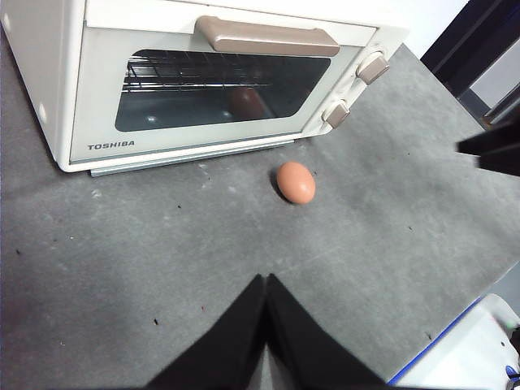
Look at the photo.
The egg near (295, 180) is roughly 1.8 in across.
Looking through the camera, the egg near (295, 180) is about 17.8 in away.
